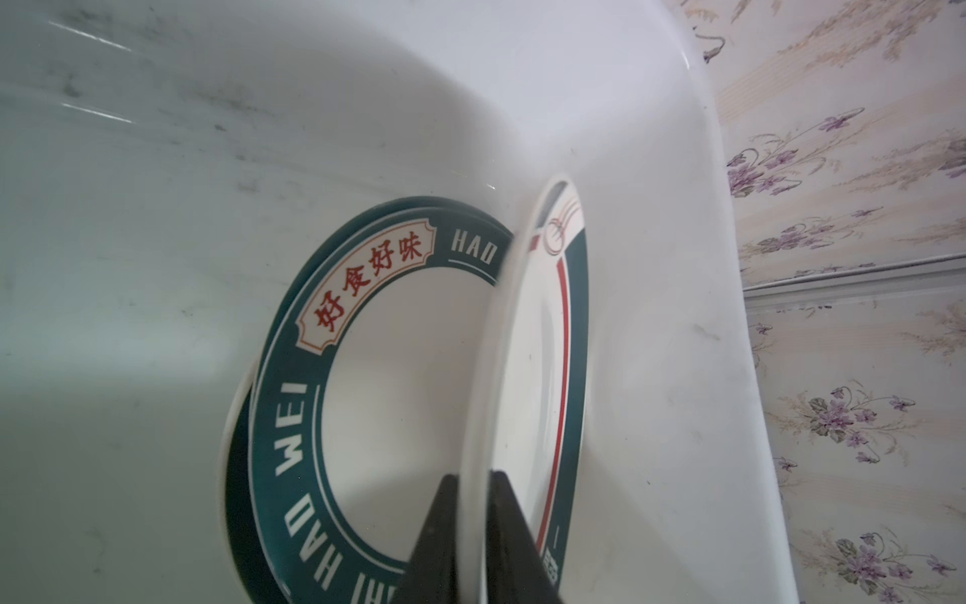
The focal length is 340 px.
how far the green-lettered plate located at (282, 417) from gripper fingers
A: 1.4 inches
B: 2.9 inches

B

